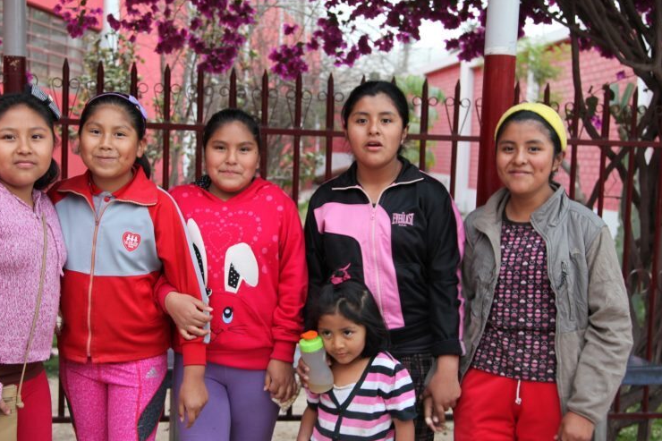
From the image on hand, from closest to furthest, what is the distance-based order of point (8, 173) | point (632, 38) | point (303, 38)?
point (8, 173) → point (632, 38) → point (303, 38)

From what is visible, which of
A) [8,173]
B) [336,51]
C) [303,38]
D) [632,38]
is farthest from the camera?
[303,38]

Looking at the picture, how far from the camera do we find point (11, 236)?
2151 millimetres

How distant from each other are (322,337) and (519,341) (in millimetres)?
607

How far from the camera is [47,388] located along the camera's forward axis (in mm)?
2388

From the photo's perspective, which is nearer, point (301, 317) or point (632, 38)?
point (301, 317)

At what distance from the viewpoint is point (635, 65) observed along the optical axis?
4.37 metres

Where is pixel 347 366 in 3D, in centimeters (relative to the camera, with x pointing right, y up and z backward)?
(5, -45, -236)

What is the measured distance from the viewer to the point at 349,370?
2.34 meters

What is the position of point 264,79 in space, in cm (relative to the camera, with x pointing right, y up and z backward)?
(-30, 63, -345)

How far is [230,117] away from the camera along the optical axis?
2485mm

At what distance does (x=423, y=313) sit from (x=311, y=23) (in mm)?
6609

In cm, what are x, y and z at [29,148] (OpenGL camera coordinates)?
(-88, 21, -222)

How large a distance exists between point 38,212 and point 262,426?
98 cm

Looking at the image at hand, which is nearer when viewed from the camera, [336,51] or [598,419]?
[598,419]

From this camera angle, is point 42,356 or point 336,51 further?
point 336,51

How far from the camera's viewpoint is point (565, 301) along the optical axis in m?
2.32

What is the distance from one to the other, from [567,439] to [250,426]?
979 millimetres

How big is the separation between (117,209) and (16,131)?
1.23 ft

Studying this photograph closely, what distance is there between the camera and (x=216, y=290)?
96.1 inches

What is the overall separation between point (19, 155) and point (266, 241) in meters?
0.78

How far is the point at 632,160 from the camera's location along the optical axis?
12.9ft

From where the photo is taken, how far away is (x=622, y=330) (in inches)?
90.1
